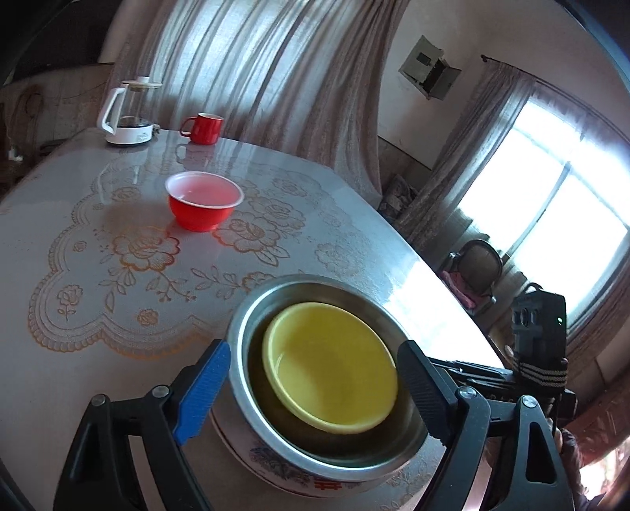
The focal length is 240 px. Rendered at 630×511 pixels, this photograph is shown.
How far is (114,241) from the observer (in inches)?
8.70

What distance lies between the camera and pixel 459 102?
5.989ft

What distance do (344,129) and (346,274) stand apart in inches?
66.35

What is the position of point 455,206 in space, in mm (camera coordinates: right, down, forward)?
(1460, -698, 2090)

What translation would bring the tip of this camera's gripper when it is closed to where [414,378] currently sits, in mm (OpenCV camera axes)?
(44, 10, -41)

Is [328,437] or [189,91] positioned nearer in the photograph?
[328,437]

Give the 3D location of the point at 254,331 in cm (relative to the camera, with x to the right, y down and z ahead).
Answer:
(-4.2, 4.2, 17.2)

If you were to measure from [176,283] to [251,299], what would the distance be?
11.5 cm

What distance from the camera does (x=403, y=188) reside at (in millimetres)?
2520

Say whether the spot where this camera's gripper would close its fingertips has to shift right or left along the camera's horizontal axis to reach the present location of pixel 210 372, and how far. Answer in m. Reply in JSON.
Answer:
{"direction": "left", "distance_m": 0.042}

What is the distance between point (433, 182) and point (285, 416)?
262.1 cm

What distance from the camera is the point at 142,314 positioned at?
0.606 feet

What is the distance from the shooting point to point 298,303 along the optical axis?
0.213m

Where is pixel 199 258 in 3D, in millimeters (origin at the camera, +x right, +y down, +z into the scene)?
(-138, -19, 272)

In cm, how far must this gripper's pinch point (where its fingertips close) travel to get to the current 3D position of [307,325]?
7.7

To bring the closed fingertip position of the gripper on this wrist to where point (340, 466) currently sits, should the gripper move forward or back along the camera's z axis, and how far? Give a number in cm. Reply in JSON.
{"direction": "back", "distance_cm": 2.8}

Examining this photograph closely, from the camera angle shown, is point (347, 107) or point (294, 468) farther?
point (347, 107)

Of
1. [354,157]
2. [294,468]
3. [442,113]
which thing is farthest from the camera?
[442,113]

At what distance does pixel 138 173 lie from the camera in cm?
34.2

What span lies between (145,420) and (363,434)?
0.153 m

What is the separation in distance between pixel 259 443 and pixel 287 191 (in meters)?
0.520

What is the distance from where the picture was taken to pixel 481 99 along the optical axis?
1577mm

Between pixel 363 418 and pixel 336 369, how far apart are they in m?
0.057

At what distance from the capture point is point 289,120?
1.538 meters

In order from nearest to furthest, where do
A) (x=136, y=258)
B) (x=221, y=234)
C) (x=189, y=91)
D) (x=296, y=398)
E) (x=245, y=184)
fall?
(x=296, y=398) < (x=136, y=258) < (x=221, y=234) < (x=245, y=184) < (x=189, y=91)

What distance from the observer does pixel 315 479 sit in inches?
4.59

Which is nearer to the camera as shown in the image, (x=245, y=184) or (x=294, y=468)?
(x=294, y=468)
